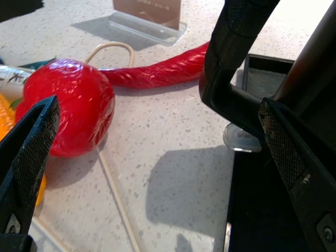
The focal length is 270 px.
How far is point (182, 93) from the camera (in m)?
0.285
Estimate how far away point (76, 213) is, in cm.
21.2
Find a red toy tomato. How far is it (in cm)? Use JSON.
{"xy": [71, 104], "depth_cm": 18.8}
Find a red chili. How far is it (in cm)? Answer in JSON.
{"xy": [158, 71], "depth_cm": 27.2}
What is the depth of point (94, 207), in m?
0.215
